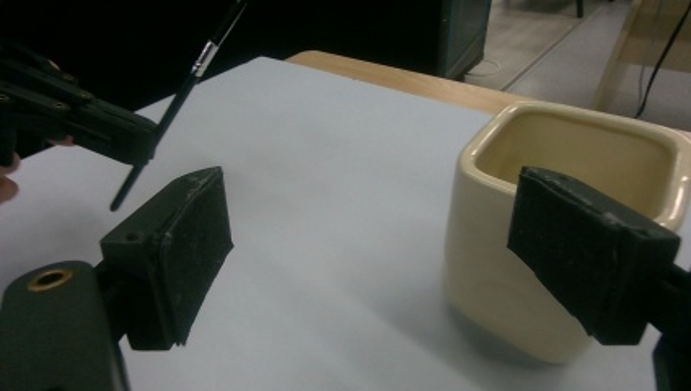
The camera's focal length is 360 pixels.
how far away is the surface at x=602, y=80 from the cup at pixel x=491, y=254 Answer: About 154.9 cm apart.
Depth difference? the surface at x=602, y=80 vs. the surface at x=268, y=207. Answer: Something like 102.4 cm.
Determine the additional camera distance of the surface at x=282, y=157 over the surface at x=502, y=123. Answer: I'd say 18.4 cm.
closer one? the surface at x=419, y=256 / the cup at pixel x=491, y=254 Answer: The cup at pixel x=491, y=254 is nearer.
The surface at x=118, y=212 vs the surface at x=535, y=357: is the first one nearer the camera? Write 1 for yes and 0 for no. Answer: 0
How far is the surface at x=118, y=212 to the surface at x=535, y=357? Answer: 33.9 cm or so.
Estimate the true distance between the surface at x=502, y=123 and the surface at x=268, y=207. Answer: Approximately 19.9 cm.
